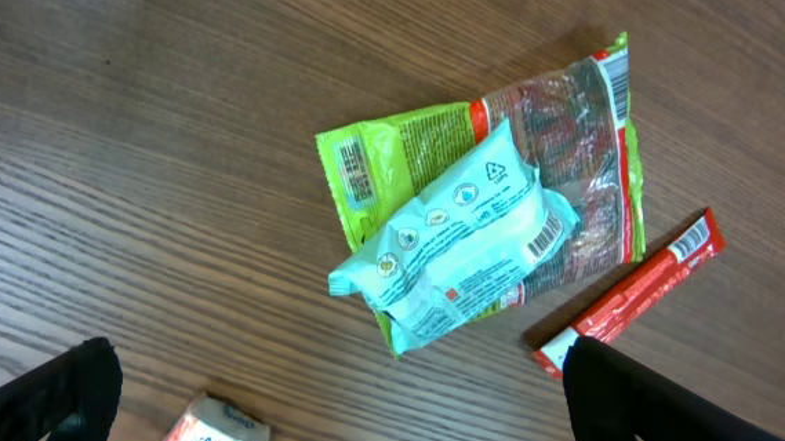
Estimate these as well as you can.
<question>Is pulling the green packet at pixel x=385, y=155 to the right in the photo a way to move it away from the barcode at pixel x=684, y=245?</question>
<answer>no</answer>
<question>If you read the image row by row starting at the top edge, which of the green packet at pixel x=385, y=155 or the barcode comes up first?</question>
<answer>the green packet</answer>
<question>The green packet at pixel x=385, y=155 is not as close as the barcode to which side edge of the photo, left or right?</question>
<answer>right</answer>
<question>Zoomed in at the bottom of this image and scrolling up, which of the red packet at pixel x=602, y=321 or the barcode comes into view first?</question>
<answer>the red packet</answer>
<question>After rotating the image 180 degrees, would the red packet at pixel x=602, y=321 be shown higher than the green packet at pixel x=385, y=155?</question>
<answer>yes</answer>
